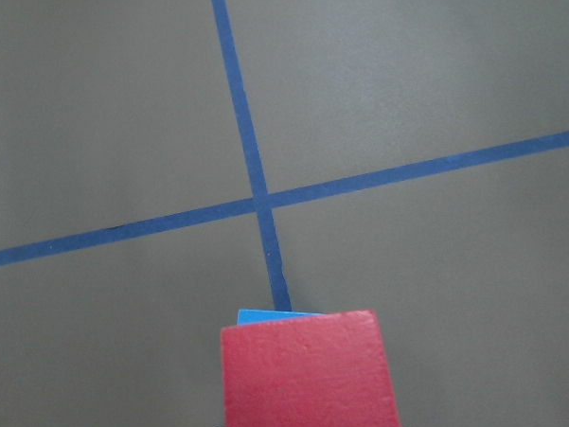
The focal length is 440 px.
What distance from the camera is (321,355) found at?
13.0cm

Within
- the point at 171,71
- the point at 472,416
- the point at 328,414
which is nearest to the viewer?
the point at 328,414

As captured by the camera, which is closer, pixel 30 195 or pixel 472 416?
pixel 472 416

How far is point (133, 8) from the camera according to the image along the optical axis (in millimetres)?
331

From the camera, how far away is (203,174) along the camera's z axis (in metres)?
0.290

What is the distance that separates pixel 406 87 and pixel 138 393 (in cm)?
25.9

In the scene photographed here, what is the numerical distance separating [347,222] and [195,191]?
0.101m

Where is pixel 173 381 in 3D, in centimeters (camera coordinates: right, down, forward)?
(-6.4, 9.7, 25.3)

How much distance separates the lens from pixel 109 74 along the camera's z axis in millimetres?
316

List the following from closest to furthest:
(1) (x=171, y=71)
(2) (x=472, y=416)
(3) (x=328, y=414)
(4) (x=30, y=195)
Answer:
(3) (x=328, y=414)
(2) (x=472, y=416)
(4) (x=30, y=195)
(1) (x=171, y=71)

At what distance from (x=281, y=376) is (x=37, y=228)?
22.6 cm

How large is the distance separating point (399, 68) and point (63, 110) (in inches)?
9.34

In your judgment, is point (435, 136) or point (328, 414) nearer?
point (328, 414)

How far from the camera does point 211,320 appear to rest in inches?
10.34

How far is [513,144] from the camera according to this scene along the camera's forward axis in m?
0.288

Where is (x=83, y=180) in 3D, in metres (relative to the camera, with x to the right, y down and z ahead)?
(-0.134, -0.022, 0.292)

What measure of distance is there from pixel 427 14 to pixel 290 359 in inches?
11.25

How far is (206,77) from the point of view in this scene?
1.023 feet

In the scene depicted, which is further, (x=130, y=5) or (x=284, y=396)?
(x=130, y=5)

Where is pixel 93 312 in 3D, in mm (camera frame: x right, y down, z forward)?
(-116, 61, 267)

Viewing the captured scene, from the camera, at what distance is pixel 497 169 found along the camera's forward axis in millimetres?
284

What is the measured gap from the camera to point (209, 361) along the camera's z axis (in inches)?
10.07

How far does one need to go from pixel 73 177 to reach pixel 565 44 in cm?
35.2
